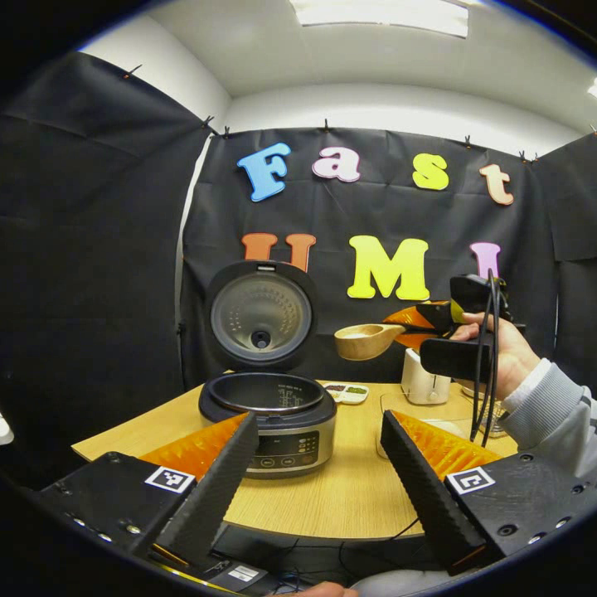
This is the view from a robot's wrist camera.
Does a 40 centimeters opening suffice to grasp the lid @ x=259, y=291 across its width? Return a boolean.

True

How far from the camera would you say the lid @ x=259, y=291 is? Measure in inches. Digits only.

19.0

